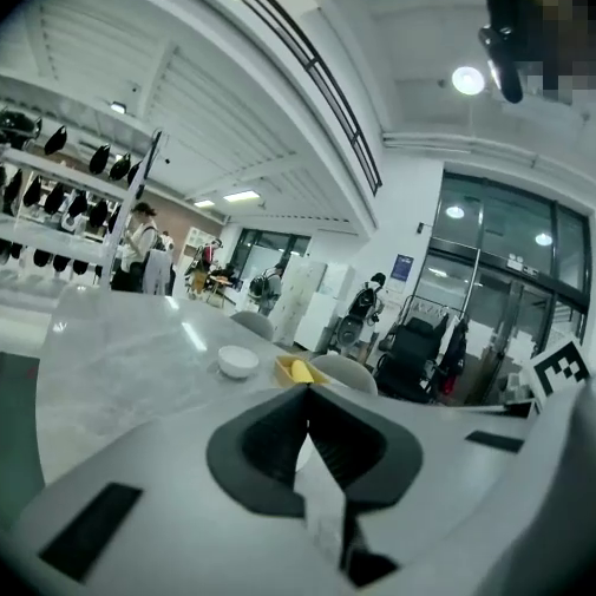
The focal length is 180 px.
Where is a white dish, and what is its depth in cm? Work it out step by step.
Position in the image: (238, 361)
Edges: (217, 362), (259, 362)
Apparent size = 259 - 217 = 42 px
Actual size ≈ 9.9 cm
Depth = focal length * actual size / apparent size = 180 * 9.9 / 42 = 42.4 cm
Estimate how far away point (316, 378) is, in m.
0.48
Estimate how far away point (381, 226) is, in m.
3.13
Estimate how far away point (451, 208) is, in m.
2.66
